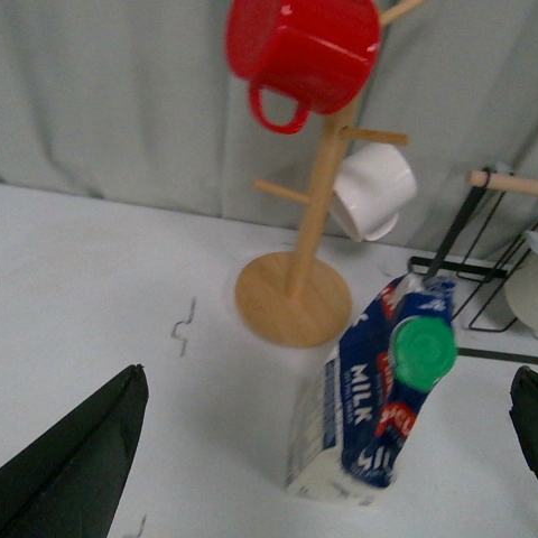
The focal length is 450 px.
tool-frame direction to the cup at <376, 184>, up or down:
down
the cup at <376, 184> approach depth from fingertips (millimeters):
291
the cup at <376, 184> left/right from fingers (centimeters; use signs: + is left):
-7.3
